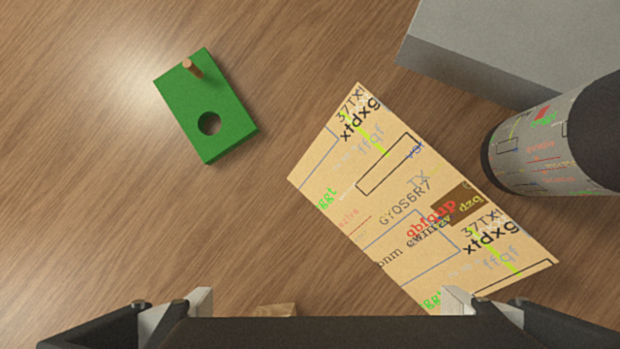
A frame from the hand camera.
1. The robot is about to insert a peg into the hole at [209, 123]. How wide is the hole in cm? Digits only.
1.9
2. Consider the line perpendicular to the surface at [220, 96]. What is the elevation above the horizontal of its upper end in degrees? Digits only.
90
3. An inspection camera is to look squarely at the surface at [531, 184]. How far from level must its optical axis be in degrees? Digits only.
0
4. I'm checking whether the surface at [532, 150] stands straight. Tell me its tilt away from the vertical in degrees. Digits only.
0
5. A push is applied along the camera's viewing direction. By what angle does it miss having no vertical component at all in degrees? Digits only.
85
